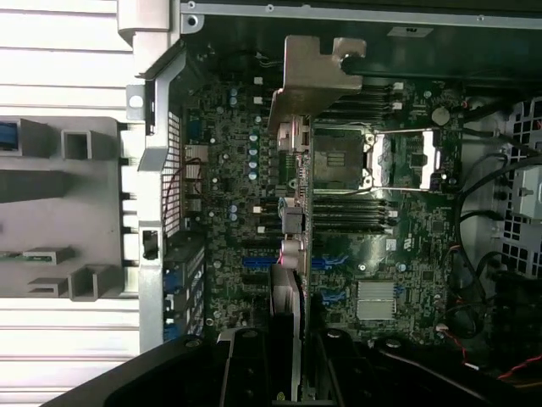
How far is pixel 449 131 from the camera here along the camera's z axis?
0.368m

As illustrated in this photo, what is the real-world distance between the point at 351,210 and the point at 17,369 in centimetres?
44.1

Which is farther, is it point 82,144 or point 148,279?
point 82,144

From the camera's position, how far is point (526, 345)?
0.319m

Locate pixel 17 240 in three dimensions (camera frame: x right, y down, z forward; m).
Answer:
(-0.292, 0.038, 0.381)

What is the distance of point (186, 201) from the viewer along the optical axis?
1.149 feet

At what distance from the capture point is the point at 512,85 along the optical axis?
0.363 metres

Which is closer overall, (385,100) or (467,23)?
(467,23)

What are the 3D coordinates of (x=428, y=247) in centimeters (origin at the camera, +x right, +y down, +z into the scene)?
(17.8, 4.5, 37.5)

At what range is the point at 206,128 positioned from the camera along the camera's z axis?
361mm

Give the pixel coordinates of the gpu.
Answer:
(292, 246)

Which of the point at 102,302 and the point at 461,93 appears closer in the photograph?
the point at 461,93

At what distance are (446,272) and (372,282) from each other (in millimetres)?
90

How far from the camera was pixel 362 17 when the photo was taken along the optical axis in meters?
0.212

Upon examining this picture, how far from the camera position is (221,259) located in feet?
1.236

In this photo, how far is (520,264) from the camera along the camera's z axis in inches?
14.39

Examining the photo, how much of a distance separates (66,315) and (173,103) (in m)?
0.292

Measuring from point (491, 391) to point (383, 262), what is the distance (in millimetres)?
313
